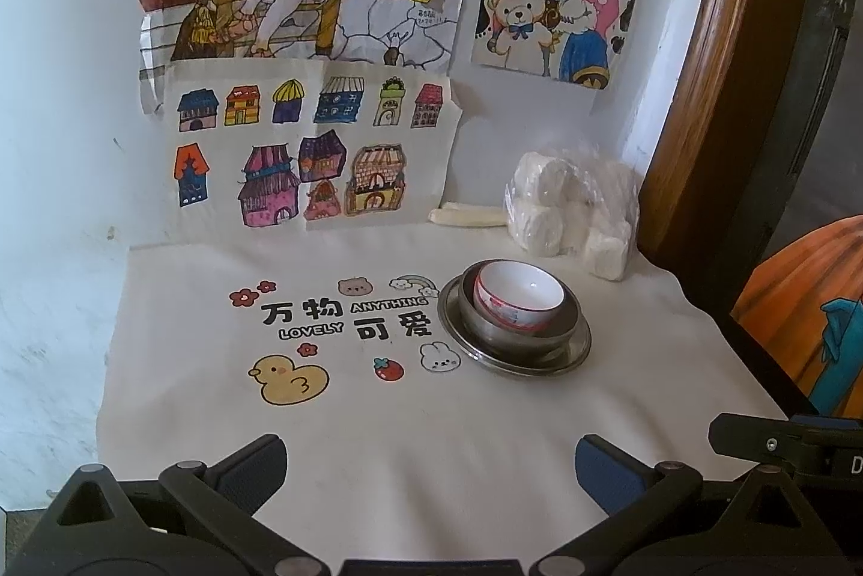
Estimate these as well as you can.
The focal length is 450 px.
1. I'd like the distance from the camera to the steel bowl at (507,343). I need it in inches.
16.1
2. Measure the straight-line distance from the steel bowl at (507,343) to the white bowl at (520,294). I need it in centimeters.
5.6
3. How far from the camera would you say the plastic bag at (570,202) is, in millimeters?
586
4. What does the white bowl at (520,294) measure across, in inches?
3.4
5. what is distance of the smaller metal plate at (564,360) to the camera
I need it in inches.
16.9
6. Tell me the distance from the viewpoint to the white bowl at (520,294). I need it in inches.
17.1
